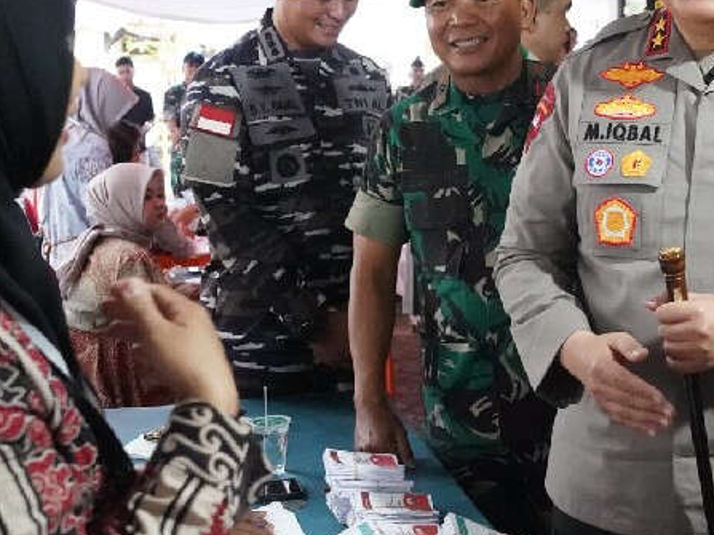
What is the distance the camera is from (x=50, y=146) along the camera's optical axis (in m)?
1.16

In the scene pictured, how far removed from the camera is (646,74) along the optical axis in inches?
77.7

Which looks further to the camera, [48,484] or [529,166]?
[529,166]

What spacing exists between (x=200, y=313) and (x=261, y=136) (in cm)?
206

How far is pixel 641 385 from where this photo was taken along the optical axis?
1.73 m

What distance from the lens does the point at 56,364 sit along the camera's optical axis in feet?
3.53

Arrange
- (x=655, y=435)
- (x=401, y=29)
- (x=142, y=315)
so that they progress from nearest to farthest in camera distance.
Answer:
(x=142, y=315)
(x=655, y=435)
(x=401, y=29)

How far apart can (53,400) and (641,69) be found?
1.27 metres

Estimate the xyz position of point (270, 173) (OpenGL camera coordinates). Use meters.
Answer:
(-0.22, 0.25, -3.25)

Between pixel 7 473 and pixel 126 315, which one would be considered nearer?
pixel 7 473

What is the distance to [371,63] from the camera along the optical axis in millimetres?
3471

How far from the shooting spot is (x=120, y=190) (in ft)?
13.1

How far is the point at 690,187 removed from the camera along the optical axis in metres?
1.88

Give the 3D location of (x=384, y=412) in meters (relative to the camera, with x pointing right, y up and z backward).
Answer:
(0.06, -0.32, -2.62)

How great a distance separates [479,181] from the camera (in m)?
2.63

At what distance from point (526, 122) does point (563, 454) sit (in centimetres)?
92

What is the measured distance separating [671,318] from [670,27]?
57 cm

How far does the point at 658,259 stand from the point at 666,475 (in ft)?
1.13

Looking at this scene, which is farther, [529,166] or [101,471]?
[529,166]

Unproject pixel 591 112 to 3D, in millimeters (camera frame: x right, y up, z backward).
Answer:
(396, 262, -1996)

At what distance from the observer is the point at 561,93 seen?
2.09 m

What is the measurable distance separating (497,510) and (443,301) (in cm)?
48

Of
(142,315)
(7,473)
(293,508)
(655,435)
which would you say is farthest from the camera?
(293,508)
